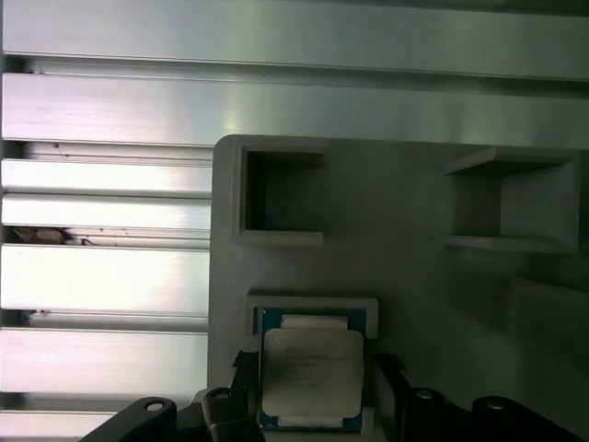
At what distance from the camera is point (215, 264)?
16.7 centimetres

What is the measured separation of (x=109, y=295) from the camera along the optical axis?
0.17 metres

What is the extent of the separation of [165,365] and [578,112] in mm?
234

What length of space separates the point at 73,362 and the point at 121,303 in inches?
1.46

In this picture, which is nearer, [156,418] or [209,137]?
[156,418]

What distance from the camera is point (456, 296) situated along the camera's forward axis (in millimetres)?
170

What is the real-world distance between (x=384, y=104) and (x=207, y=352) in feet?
0.47

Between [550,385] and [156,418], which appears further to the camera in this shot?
[550,385]

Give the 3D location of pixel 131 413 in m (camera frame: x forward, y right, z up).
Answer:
(0.095, -0.043, -0.050)

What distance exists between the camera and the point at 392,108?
6.78 inches

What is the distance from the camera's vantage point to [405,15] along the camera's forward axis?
172 mm

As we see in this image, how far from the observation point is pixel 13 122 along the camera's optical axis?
0.17 metres

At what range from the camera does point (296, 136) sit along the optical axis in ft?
0.56

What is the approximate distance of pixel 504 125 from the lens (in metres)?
0.17

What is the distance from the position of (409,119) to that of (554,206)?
72mm

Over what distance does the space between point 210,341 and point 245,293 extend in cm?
2.8

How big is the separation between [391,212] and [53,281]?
16.3 centimetres

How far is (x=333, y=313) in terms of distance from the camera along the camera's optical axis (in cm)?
15.7

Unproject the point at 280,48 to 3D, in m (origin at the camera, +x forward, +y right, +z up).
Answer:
(0.171, -0.007, 0.083)

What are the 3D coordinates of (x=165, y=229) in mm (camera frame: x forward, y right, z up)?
(173, -61, -2)
